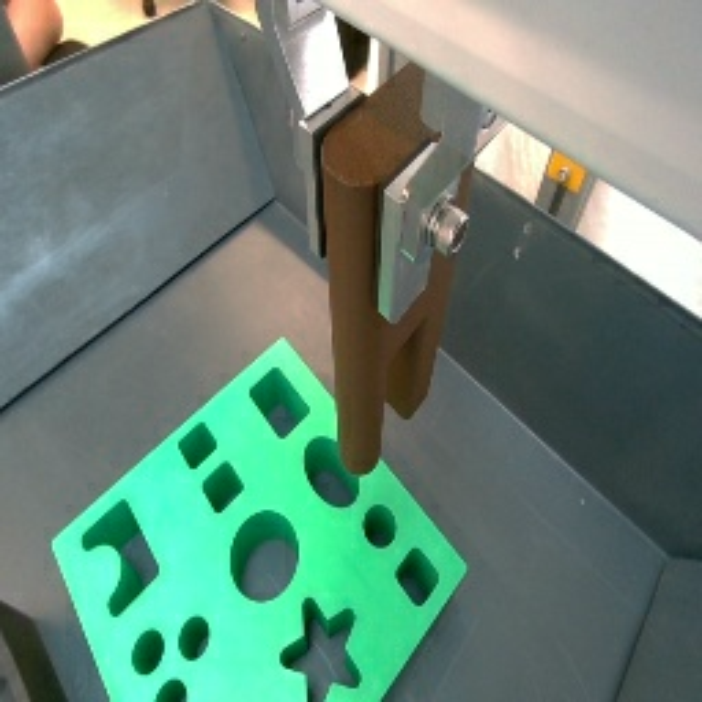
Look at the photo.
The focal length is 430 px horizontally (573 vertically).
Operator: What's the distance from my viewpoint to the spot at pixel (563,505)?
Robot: 15.9 in.
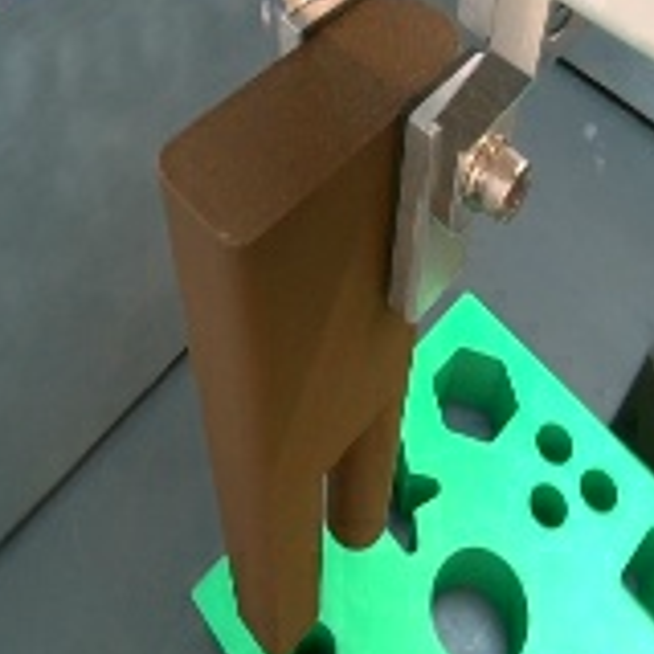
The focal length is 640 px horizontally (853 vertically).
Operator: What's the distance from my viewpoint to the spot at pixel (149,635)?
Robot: 15.2 in.
